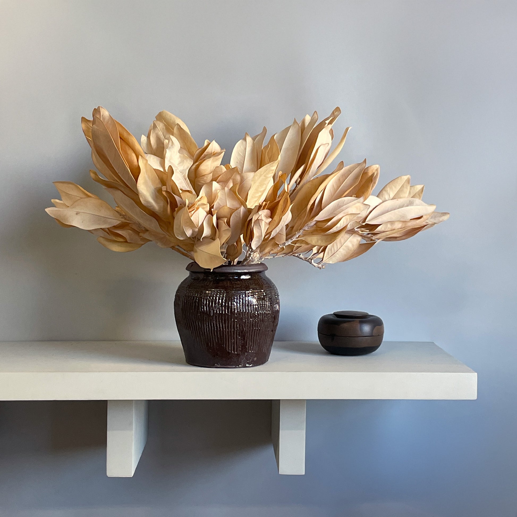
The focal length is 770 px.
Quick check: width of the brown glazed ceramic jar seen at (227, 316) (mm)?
168 millimetres.
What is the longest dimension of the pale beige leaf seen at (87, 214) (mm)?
121 millimetres.
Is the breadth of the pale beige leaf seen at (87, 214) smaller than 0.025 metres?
No.
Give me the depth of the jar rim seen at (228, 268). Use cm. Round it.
124 centimetres.
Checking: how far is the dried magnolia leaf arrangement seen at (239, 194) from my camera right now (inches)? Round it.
47 inches.
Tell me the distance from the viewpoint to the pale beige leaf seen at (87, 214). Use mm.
1226 millimetres.
